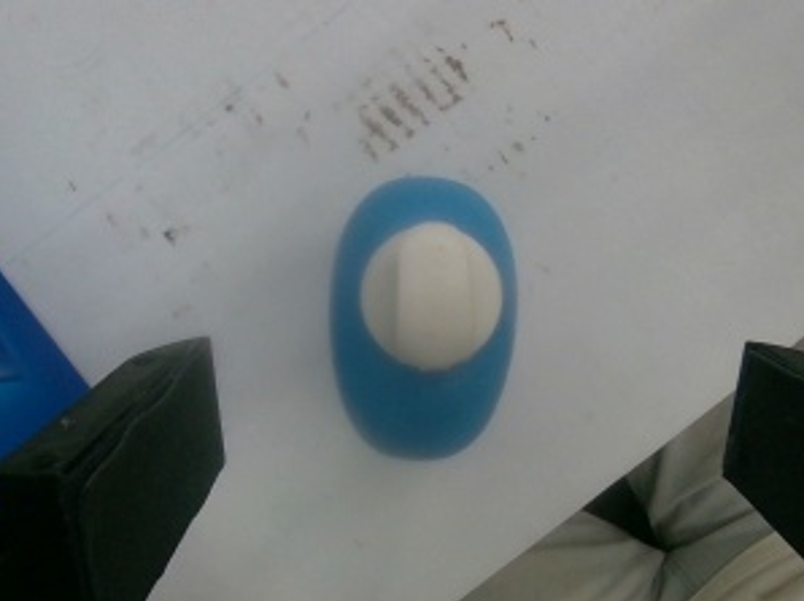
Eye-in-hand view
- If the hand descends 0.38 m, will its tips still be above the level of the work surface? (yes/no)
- no
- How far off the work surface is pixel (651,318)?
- 0.000 m
